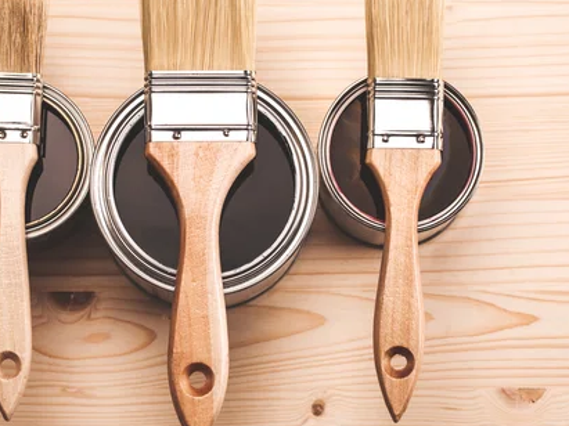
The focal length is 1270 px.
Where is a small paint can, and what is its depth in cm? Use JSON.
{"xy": [245, 210], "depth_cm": 60.3}
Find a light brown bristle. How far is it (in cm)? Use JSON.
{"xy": [198, 21], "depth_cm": 57.9}
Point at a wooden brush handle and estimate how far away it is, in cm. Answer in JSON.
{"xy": [198, 273], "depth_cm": 55.8}
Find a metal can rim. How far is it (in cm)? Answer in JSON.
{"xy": [240, 274], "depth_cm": 59.2}
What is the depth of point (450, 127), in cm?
61.6
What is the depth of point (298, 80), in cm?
65.8
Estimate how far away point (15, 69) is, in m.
0.60
